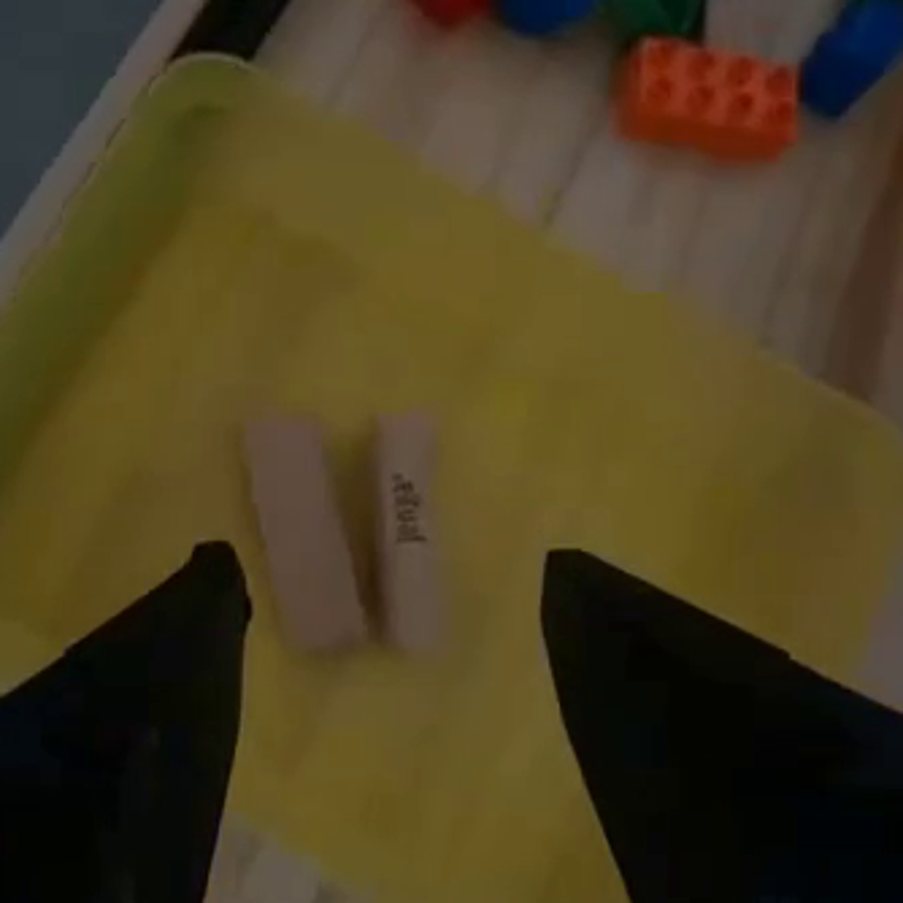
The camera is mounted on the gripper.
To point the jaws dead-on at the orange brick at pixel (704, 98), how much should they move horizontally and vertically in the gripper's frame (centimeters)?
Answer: The alignment correction needed for the orange brick at pixel (704, 98) in the gripper frame is 13.3 cm right and 6.5 cm up.
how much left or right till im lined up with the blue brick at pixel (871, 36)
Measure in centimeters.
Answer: It comes to 20.1 cm right.
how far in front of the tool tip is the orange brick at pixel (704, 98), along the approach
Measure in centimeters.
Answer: That'd be 26.3 cm.
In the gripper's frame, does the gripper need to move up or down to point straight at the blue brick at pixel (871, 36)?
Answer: For pointing at the blue brick at pixel (871, 36), the required vertical shift in gripper coordinates is up.
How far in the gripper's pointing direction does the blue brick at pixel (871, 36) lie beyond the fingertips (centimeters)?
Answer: 27.5 cm more.
